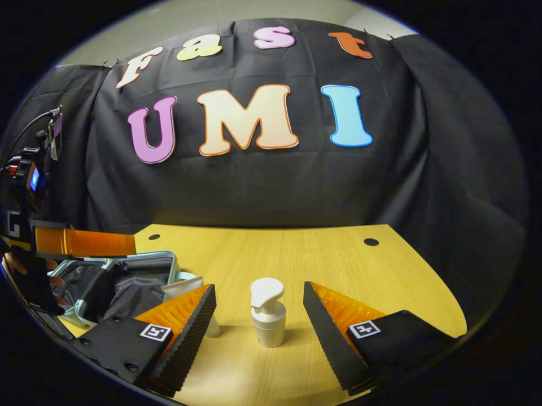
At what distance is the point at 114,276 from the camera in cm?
31.6

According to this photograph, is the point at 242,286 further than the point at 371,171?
No

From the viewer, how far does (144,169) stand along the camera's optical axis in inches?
24.91

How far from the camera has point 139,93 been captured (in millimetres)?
523

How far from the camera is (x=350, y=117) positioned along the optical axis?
21.85 inches

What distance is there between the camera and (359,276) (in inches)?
15.37

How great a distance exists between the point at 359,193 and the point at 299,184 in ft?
0.785

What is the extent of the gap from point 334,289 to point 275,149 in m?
0.526

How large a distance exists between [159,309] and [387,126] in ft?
2.716

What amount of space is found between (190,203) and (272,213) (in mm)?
339

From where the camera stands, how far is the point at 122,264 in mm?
357

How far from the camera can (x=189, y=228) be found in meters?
0.718

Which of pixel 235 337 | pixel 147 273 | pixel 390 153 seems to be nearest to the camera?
pixel 235 337

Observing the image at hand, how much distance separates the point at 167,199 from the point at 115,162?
391 mm

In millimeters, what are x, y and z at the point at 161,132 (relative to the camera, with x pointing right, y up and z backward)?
(-438, 330, -578)

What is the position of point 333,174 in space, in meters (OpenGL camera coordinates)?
(0.229, 0.118, -0.617)

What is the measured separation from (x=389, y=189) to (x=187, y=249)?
81.4cm

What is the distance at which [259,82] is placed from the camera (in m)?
0.548

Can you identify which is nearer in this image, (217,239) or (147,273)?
(147,273)

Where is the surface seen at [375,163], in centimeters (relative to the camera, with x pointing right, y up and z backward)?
(40.0, 17.2, -59.2)

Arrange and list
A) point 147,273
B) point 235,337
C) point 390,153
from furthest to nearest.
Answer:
point 390,153
point 147,273
point 235,337

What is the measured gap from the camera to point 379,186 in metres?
0.616

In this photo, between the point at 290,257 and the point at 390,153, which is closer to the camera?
the point at 290,257
